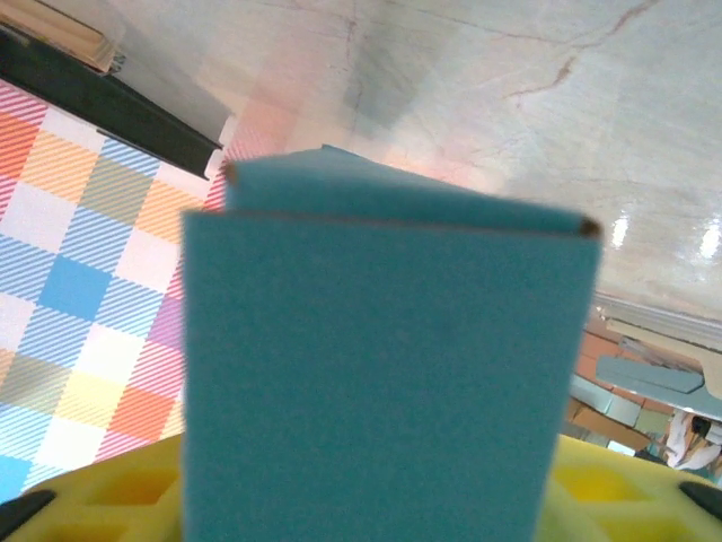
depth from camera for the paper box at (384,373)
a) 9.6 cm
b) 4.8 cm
b) 4.8 cm
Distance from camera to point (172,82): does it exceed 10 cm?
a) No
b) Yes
b) Yes
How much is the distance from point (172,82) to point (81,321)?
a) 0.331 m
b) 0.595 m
b) 0.595 m
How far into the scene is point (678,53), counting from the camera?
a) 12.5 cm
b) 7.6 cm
b) 7.6 cm
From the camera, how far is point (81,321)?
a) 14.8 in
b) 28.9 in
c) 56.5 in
b) 28.9 in
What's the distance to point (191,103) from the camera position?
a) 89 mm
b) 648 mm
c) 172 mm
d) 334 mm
d) 334 mm
